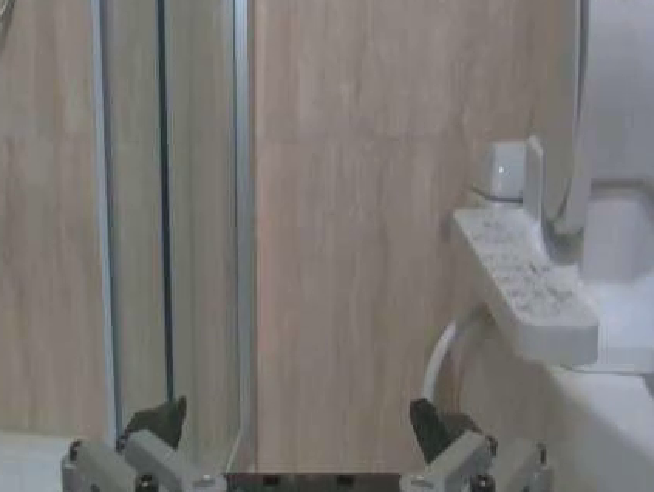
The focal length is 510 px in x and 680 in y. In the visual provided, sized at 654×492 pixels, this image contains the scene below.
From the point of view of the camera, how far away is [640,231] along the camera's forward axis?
0.583 meters

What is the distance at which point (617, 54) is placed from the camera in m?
0.540

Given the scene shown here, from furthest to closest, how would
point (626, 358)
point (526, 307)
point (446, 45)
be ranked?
point (446, 45) → point (626, 358) → point (526, 307)

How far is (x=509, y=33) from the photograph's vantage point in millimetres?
897

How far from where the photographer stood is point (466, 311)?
73.3 cm

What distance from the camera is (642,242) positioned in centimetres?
58.6

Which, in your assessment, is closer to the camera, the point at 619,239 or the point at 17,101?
the point at 619,239

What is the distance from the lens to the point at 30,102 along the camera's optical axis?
90.5 cm

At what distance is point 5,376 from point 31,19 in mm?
529

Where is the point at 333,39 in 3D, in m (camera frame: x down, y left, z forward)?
(-0.276, -0.006, 0.900)

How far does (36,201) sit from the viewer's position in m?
0.918

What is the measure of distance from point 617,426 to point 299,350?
56.8 centimetres

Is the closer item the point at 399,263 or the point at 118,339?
the point at 118,339

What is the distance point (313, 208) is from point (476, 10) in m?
0.380

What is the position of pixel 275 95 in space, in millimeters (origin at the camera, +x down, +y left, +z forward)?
(-206, 97, 911)

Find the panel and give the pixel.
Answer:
[523, 287]

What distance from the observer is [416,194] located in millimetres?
918

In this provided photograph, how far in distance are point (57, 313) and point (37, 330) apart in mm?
51
